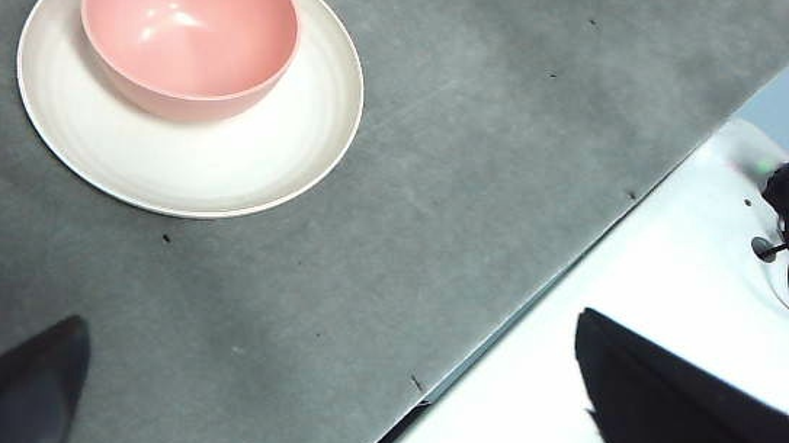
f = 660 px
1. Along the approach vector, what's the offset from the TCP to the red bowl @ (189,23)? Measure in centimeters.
Looking down the gripper's axis, the fingertips are behind the red bowl @ (189,23) by 33.0 centimeters.
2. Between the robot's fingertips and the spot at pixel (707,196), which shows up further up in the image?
In the image, the spot at pixel (707,196) appears further up.
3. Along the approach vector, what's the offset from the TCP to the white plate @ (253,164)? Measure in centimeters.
Looking down the gripper's axis, the fingertips are behind the white plate @ (253,164) by 26.8 centimeters.
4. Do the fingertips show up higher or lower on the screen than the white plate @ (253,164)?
In the camera image, the fingertips appear lower than the white plate @ (253,164).
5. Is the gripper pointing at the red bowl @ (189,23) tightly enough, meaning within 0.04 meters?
no
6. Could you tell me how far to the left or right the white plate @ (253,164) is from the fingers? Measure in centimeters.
The side offset from the fingertips to the white plate @ (253,164) works out to 5.0 centimeters left.
